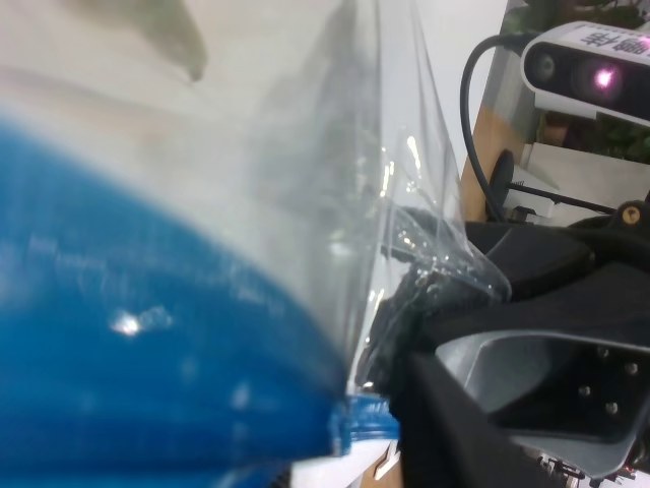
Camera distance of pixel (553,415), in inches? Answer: 6.4 inches
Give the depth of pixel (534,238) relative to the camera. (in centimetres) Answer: 18.3 centimetres
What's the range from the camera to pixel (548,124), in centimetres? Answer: 303.7 centimetres
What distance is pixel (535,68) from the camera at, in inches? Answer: 9.6 inches
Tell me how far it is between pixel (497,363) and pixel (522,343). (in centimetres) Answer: 0.8 centimetres
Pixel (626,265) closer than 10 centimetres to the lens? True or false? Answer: False
